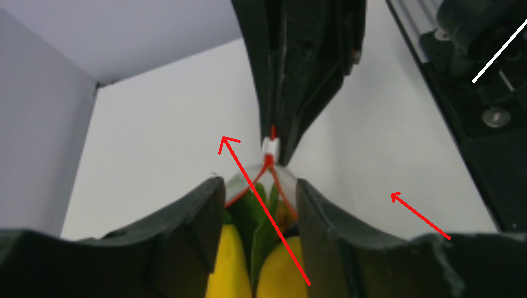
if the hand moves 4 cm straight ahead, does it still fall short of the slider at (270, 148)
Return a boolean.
False
